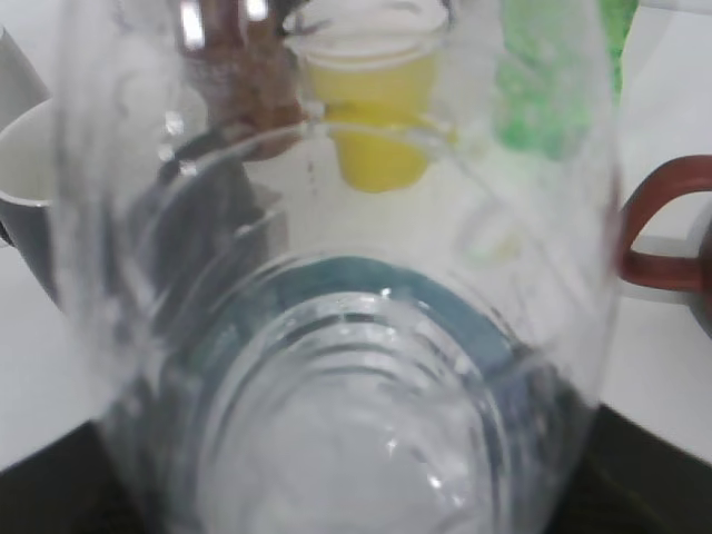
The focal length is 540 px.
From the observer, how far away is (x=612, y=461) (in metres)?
0.068

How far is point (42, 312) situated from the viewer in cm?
24.1

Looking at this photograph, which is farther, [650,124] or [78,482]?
[650,124]

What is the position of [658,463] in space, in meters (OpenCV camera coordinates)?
(0.036, 0.026, 0.067)

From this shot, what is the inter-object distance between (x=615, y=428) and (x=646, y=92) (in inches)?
9.77

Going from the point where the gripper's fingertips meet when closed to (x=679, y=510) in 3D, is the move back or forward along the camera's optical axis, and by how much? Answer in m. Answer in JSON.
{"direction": "back", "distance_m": 0.065}

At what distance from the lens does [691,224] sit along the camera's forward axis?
217 mm

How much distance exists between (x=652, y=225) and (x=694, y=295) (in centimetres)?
3.5

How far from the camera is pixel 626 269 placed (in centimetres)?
17.5

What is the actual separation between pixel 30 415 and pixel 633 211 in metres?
0.222

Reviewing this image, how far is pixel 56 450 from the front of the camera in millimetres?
74

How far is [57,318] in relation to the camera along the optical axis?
237 mm

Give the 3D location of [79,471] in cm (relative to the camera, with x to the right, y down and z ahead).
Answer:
(-3.4, 2.8, 6.8)

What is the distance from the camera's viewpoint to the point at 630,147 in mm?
249

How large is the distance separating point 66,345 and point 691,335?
23.7cm

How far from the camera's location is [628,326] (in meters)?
0.193

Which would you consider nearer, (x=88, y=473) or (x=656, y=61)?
(x=88, y=473)

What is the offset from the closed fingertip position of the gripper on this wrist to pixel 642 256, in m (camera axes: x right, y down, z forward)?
(0.094, -0.022, 0.058)

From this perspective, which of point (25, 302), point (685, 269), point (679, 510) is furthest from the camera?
point (25, 302)

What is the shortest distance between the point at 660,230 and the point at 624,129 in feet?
0.207

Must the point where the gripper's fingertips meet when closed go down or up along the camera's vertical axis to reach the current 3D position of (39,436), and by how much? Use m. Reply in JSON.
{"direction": "down", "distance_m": 0.044}

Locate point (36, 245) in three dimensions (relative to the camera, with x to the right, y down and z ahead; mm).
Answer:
(-109, 0, 186)

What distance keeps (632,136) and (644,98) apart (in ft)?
0.107

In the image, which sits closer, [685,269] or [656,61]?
[685,269]

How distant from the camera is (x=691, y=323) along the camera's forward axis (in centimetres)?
19.0

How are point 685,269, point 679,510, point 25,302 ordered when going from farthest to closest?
point 25,302, point 685,269, point 679,510

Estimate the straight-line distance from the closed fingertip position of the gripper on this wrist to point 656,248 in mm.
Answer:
149
